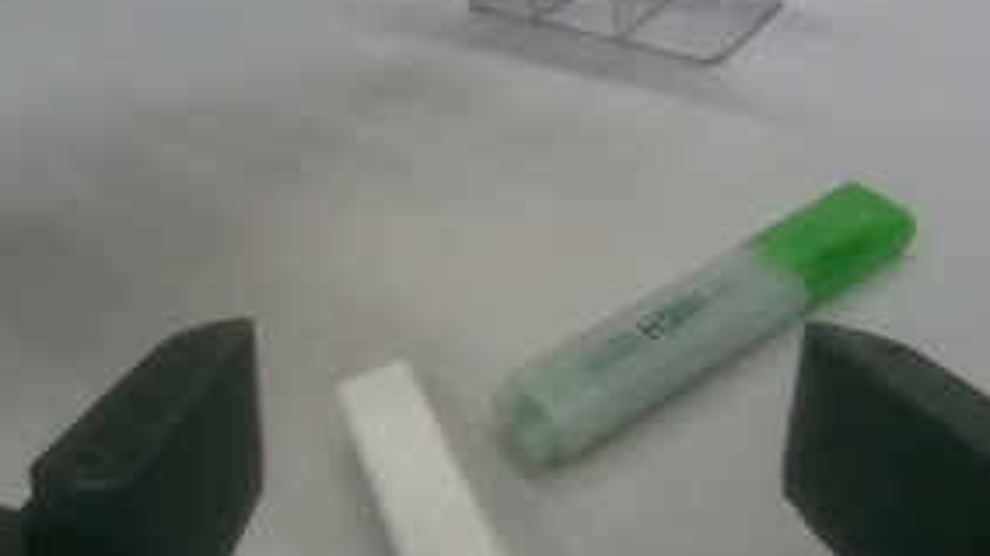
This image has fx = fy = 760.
Input: From the camera's angle, does the green cap at [837, 239] head right if it's pushed at the green highlighter at [585, 389]?
Output: No
Input: If this photo were mirrored horizontally, would the green cap at [837, 239] appear to the right or left of the green highlighter at [585, 389]?
Output: Left
